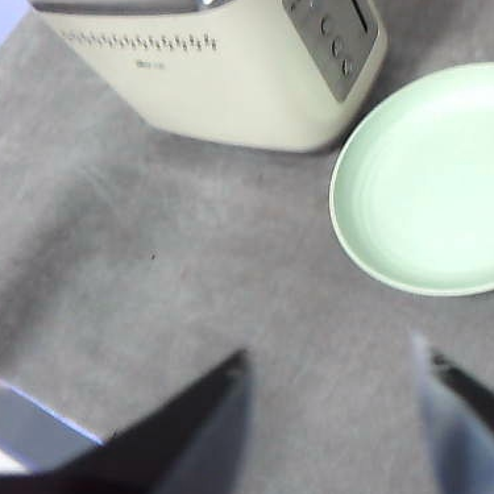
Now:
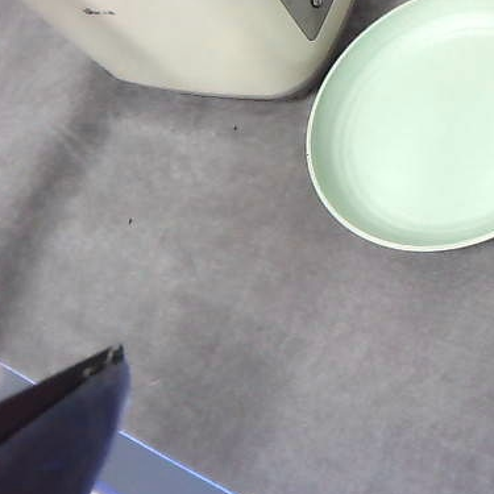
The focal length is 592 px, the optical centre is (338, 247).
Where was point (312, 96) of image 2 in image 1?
[336, 153]
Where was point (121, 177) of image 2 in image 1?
[148, 216]
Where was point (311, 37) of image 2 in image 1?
[340, 101]
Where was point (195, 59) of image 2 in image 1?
[233, 112]
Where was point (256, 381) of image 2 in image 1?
[268, 413]
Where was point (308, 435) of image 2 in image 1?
[317, 467]
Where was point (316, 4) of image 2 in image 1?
[347, 73]
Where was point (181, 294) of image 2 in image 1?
[198, 327]
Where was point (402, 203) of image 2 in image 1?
[417, 251]
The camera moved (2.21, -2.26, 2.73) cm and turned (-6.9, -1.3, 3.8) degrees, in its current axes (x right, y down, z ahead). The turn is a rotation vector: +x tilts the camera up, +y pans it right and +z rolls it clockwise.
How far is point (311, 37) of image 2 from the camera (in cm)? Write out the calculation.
Same point in image 1: (340, 101)
Lens distortion: small
Without the rotation = (340, 101) rotated by (6.9, 1.3, -3.8) degrees = (341, 22)
Shift in x = 341 − 311 = 30 px
Pixels from centre = 341 − 338 = 3 px
Depth = (focal length × move right − pixels from centre × move ahead) ÷ shift = (592 × 2.21 − 3 × 2.73) ÷ 30 = (1308.32 − 8.19) ÷ 30 = 1300.13 ÷ 30 = 43.3 cm
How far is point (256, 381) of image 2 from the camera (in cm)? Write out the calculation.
Same point in image 1: (268, 413)
Lens distortion: small
Without the rotation = (268, 413) rotated by (6.9, 1.3, -3.8) degrees = (292, 342)
Shift in y = 342 − 381 = -39 px
Pixels from centre = 342 − 247 = 95 px
Depth = (focal length × move down − pixels from centre × move ahead) ÷ shift = (592 × (-2.26) − 95 × 2.73) ÷ (-39) = (-1337.92 − 259.35) ÷ (-39) = -1597.27 ÷ (-39) = 41.0 cm
